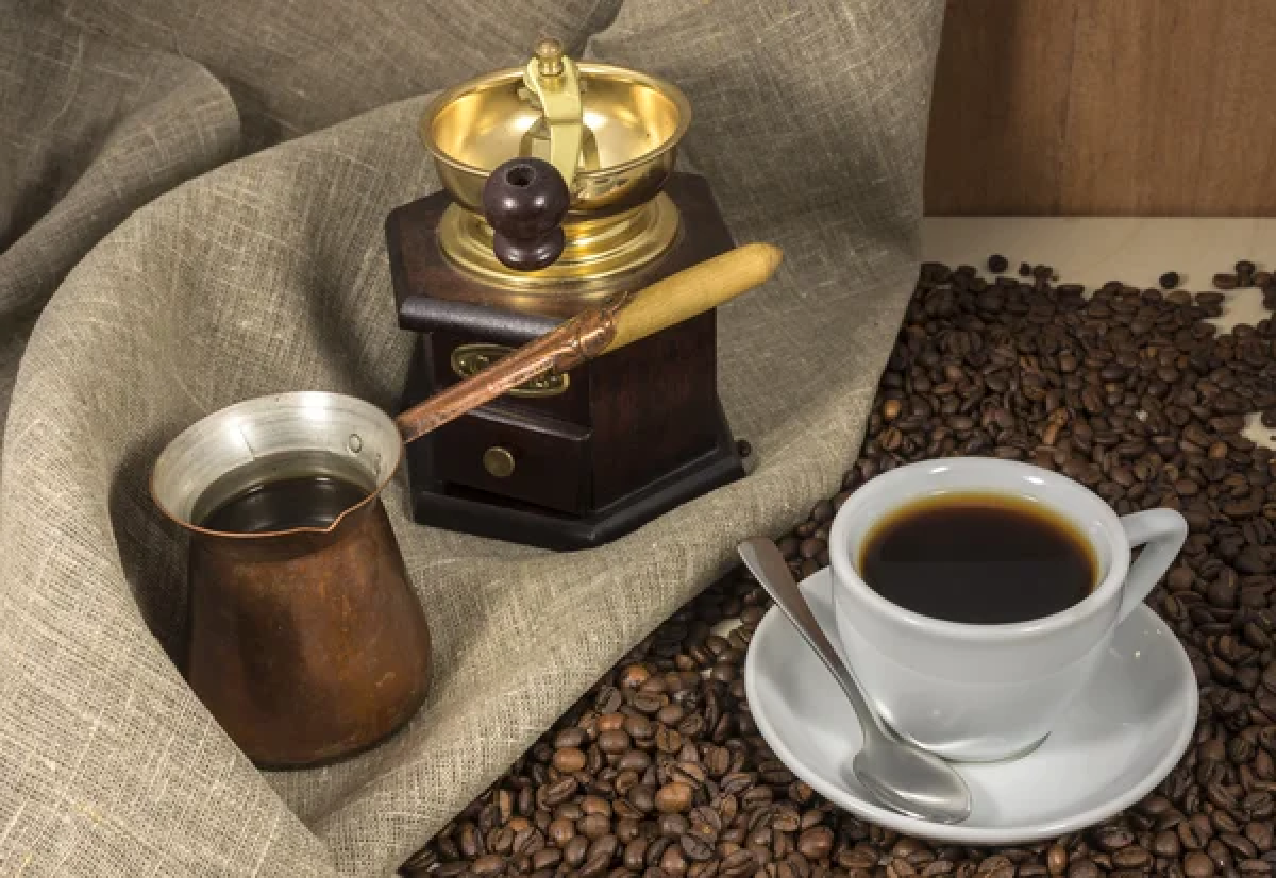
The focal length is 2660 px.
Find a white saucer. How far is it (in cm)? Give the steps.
Position in the image: (1004, 794)
Edges: (753, 717), (1183, 747)
Size in the image = sqrt((1183 - 753)**2 + (747 - 717)**2) = 431 px
Physical size ~ 14.0 cm
Distance from the camera = focal length * physical size / size in the image = 2660 * 14.0 / 431 = 86.4 cm
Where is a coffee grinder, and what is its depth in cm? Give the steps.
Position in the image: (539, 266)
Edges: (547, 41), (568, 547)
Size in the image = sqrt((568 - 547)**2 + (547 - 41)**2) = 506 px
Physical size ~ 18.5 cm
Distance from the camera = focal length * physical size / size in the image = 2660 * 18.5 / 506 = 97.3 cm
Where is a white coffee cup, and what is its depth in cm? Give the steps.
Position in the image: (987, 662)
Edges: (860, 683), (1179, 517)
Size in the image = sqrt((1179 - 860)**2 + (683 - 517)**2) = 360 px
Physical size ~ 11.3 cm
Distance from the camera = focal length * physical size / size in the image = 2660 * 11.3 / 360 = 83.5 cm
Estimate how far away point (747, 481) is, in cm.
98.9
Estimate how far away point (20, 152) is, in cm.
114.7
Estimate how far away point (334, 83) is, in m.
1.16
